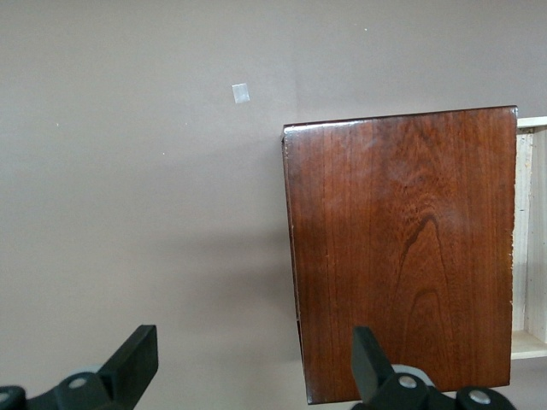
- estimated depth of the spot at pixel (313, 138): 36.1 cm
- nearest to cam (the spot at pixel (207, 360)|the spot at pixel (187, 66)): the spot at pixel (187, 66)
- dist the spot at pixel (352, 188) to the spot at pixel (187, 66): 35.7 cm
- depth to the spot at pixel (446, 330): 39.8 cm
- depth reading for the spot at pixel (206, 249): 59.1 cm
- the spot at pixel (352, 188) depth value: 36.9 cm
